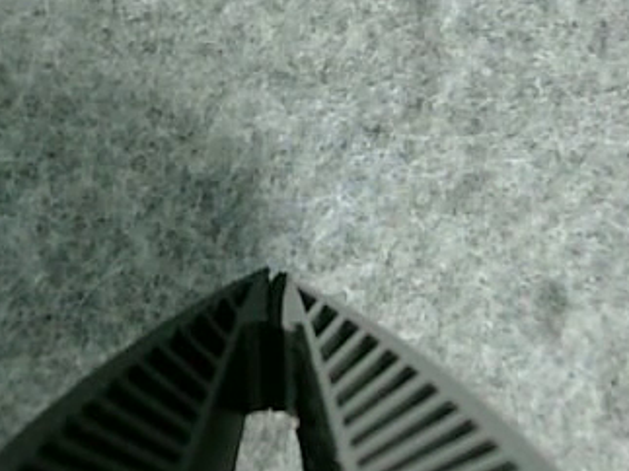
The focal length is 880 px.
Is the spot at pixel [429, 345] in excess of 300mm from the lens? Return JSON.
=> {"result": false}
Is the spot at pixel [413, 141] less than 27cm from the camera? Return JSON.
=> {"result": true}
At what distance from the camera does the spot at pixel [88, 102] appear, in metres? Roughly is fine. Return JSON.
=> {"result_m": 0.13}
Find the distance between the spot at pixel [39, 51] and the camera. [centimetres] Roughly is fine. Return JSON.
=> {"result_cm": 13}
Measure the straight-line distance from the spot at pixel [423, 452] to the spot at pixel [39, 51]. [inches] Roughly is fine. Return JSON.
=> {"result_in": 3}
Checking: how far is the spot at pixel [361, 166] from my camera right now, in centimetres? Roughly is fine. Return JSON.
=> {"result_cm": 14}
